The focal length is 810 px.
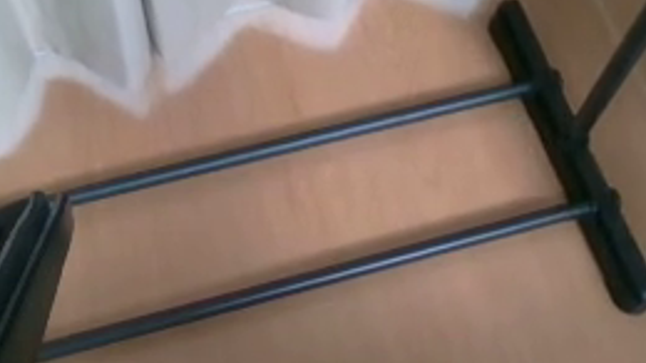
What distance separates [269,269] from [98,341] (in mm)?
195

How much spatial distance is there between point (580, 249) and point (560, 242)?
0.023 m

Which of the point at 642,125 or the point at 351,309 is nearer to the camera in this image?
the point at 351,309

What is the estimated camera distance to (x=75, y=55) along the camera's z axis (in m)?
0.942

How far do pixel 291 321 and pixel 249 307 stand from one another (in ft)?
0.155

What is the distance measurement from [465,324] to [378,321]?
0.303 feet

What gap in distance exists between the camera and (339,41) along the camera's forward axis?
1.036 m

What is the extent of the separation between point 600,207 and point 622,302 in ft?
0.348

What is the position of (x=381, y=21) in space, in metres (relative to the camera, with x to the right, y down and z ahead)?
(0.072, -0.202, 1.057)

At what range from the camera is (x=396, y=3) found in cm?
107.2

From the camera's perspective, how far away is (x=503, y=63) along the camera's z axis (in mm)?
1028

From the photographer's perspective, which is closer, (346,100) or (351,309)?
(351,309)

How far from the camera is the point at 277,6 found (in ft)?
3.298

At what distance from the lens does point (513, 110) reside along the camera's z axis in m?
0.993

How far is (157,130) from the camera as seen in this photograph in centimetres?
96.2

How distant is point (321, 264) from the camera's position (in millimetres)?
883

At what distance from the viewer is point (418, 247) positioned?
0.883m

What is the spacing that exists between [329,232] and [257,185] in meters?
0.101

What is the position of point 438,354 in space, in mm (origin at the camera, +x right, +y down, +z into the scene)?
(119, 180, 839)

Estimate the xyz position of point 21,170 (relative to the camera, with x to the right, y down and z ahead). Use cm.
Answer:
(-34.8, -1.2, 92.7)
